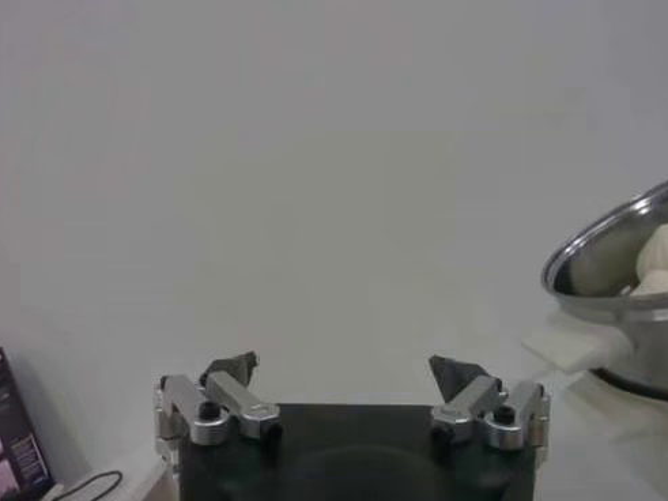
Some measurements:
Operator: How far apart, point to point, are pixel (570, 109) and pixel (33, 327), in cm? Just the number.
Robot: 92.2
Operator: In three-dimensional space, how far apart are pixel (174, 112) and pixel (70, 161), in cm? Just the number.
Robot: 19.6
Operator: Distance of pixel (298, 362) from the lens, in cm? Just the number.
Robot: 71.0
